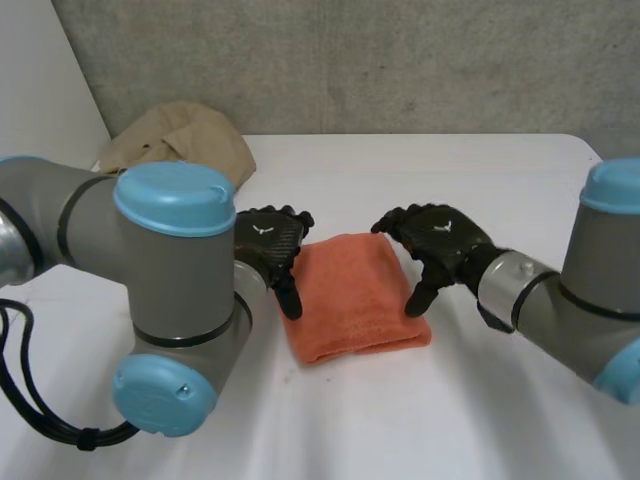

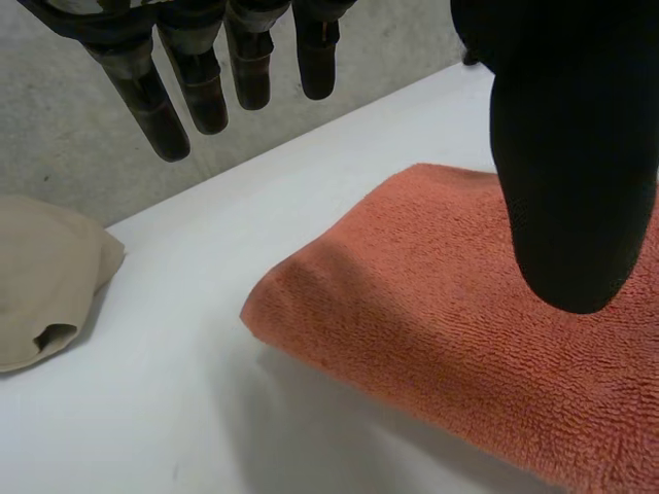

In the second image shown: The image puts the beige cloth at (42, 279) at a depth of 0.402 metres.
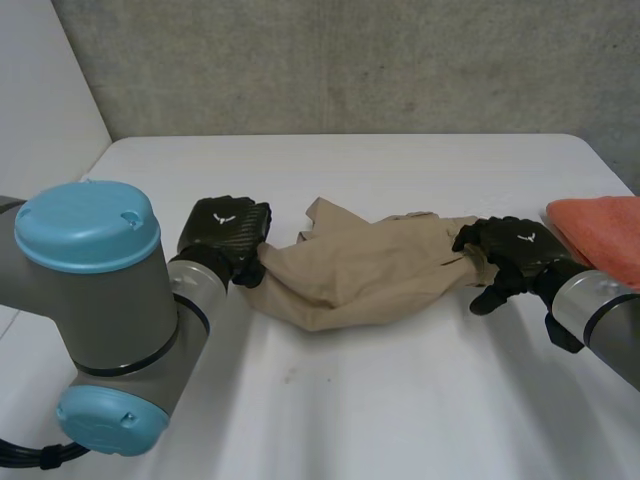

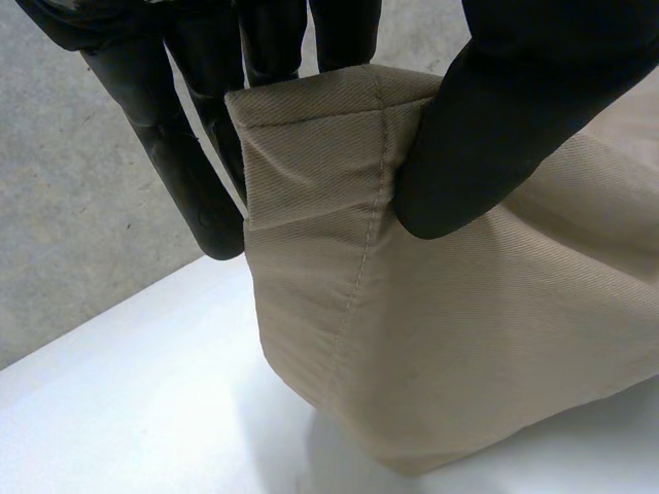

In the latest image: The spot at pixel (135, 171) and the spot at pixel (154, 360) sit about 0.336 metres from each other.
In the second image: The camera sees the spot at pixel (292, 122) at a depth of 0.722 metres.
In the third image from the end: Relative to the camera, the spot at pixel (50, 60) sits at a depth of 0.533 metres.
